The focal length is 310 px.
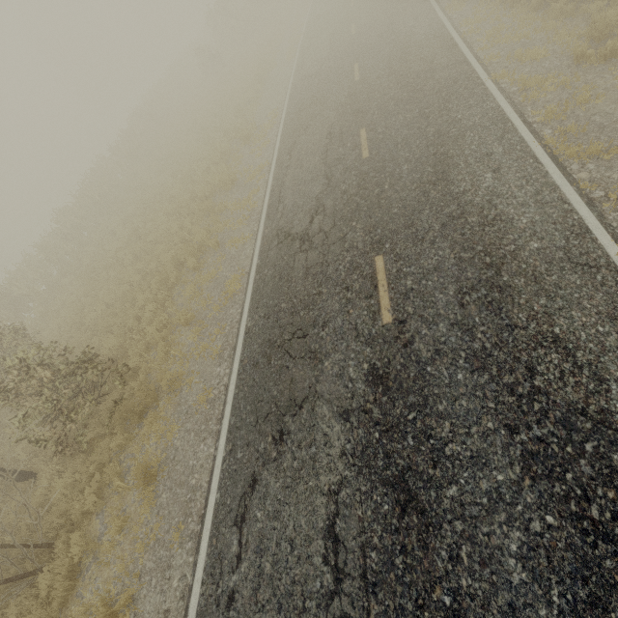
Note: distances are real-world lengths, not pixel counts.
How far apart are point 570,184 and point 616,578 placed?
19.9 feet

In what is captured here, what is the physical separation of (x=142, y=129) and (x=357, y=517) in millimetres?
29903

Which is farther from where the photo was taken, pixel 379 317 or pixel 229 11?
pixel 229 11

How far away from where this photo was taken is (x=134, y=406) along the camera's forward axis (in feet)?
24.5

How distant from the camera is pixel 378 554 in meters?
4.07

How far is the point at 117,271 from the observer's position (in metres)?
13.5

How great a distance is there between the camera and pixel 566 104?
23.0ft

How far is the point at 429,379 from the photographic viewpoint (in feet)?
16.3

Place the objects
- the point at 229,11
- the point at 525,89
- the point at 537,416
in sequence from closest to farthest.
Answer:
1. the point at 537,416
2. the point at 525,89
3. the point at 229,11

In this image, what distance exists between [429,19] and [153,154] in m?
17.3

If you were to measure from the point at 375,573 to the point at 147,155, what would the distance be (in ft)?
85.9

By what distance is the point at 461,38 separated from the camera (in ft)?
35.7

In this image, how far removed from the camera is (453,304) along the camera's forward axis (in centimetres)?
549

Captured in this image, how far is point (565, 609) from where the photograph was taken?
3.16m

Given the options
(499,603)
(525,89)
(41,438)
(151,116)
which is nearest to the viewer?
(499,603)

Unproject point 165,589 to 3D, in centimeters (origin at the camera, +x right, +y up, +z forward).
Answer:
(-248, -486, 535)

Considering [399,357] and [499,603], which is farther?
[399,357]

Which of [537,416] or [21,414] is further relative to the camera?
[21,414]

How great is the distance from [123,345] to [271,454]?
7058 mm

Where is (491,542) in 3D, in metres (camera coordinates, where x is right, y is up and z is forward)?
(2.16, -2.77, 3.66)

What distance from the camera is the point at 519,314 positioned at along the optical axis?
494 cm
